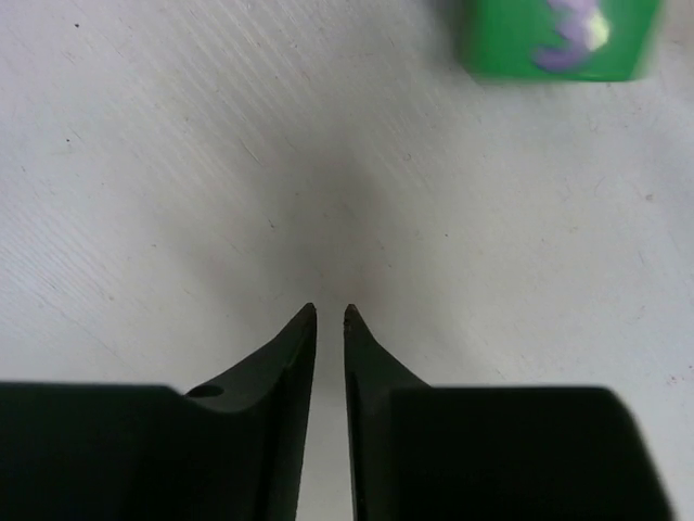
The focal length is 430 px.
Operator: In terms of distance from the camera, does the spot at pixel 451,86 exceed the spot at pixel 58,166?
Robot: Nope.
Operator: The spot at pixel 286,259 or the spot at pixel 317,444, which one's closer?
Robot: The spot at pixel 286,259.
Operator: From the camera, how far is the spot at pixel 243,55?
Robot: Approximately 0.117 m.
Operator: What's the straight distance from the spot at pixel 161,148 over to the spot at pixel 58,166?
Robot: Approximately 0.040 m.
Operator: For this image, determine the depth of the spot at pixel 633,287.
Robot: Approximately 0.137 m.
